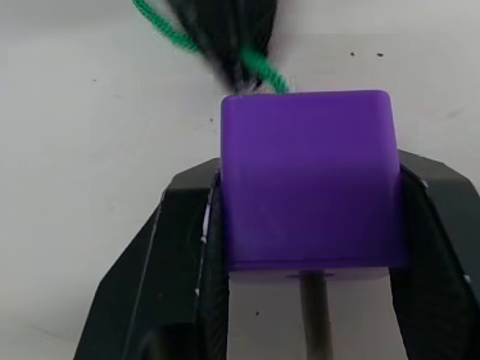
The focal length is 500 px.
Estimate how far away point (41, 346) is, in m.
0.096
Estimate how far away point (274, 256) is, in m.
0.075
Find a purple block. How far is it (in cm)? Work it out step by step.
Location: (309, 161)
Endpoints: (222, 185), (401, 178)
Span in the image = √((401 - 222)² + (185 - 178)²) = 179 px
Physical span ≈ 2.8 cm
Depth = focal length · physical span / span in the image = 500 · 2.8 / 179 = 7.8 cm
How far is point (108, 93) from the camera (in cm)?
11.2
